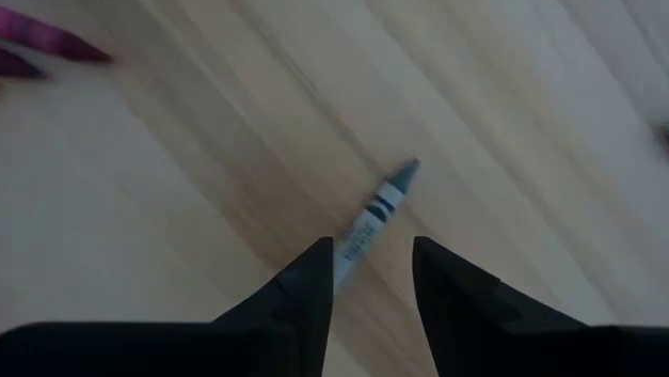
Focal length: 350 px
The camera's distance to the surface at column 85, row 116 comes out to five inches.
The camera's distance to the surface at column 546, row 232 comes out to five inches.
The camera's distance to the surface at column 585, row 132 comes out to five inches.
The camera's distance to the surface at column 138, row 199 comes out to five inches.
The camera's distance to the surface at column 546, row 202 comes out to five inches.
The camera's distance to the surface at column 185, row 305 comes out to five inches.
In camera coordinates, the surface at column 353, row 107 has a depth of five inches.
